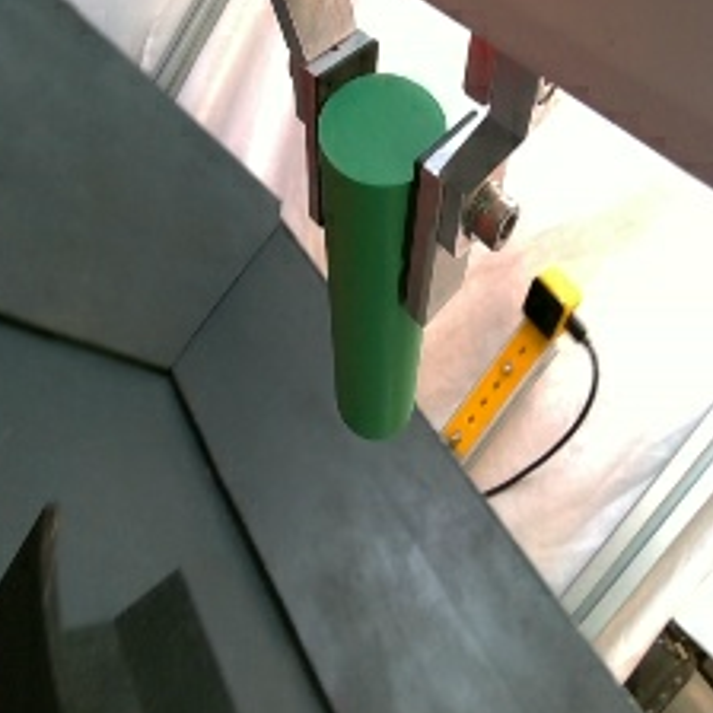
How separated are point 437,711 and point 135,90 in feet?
1.566

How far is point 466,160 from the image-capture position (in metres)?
0.107

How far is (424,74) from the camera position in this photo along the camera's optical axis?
0.689 meters

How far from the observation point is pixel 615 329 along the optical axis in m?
0.537

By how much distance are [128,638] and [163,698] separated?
3.3cm

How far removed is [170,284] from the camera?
49.7 centimetres

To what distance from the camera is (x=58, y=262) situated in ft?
1.311

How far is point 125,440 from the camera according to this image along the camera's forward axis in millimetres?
395

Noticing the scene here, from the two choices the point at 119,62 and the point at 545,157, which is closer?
the point at 119,62

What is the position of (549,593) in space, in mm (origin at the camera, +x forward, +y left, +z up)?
(440, -169, -156)

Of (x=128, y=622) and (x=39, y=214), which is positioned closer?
(x=128, y=622)

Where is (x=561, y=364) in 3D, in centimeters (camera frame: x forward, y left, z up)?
(56.6, -23.2, -0.7)

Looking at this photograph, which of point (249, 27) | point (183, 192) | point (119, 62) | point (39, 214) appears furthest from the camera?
point (249, 27)

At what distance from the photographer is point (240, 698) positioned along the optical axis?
32.1 cm

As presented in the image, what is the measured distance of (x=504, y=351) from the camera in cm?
54.7

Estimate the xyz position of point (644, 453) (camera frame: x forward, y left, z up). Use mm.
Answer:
(507, -293, -74)

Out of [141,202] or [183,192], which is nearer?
[141,202]

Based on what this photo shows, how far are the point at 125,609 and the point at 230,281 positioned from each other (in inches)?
13.33

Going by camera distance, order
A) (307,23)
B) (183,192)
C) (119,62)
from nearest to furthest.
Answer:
(307,23) < (119,62) < (183,192)

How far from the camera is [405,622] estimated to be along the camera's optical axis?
1.332 ft

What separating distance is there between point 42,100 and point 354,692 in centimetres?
42.1

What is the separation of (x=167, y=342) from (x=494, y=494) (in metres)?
0.375

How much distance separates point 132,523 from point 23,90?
0.861 ft
